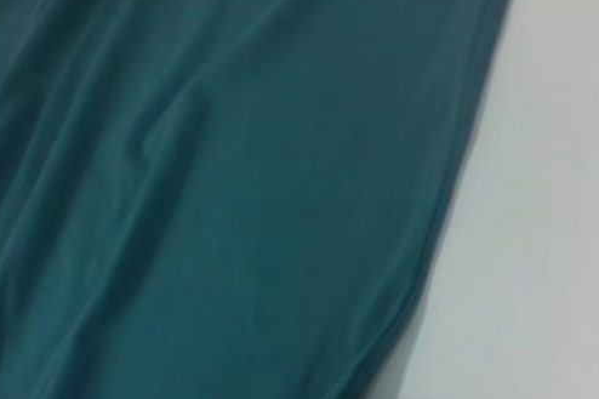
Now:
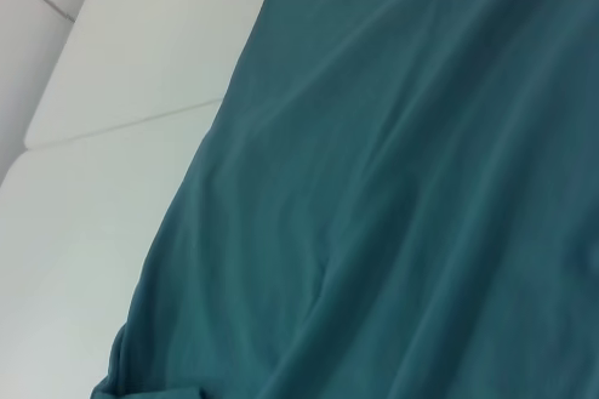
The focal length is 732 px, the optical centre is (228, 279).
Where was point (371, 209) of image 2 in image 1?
[3, 117]
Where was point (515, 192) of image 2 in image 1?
[104, 98]
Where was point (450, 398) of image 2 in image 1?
[44, 264]
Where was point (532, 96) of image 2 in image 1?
[123, 21]
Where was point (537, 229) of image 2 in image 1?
[113, 127]
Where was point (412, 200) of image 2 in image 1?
[35, 109]
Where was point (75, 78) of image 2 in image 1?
out of view
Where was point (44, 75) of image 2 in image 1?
out of view
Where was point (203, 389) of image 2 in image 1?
out of view
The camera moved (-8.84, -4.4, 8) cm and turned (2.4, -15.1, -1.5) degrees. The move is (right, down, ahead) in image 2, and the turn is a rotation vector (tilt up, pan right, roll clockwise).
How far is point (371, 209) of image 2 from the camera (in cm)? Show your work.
In image 1: (3, 117)
Lens distortion: small
With the camera's turn undone = (3, 117) rotated by (-2.4, 15.1, 1.5) degrees = (207, 152)
Parallax in x = 207 - 371 = -164 px
Pixels from centre = 207 - 228 = -21 px
Depth = (focal length * move right - pixels from centre * move ahead) / parallax = (732 * (-8.84) - (-21) * 8) / (-164) = (-6470.88 - (-168)) / (-164) = -6302.88 / (-164) = 38.4 cm
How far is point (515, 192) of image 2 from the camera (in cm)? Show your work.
In image 1: (104, 98)
Lens distortion: small
With the camera's turn undone = (104, 98) rotated by (-2.4, 15.1, 1.5) degrees = (303, 131)
Parallax in x = 303 - 515 = -212 px
Pixels from centre = 303 - 228 = 75 px
Depth = (focal length * move right - pixels from centre * move ahead) / parallax = (732 * (-8.84) - 75 * 8) / (-212) = (-6470.88 - 600) / (-212) = -7070.88 / (-212) = 33.4 cm
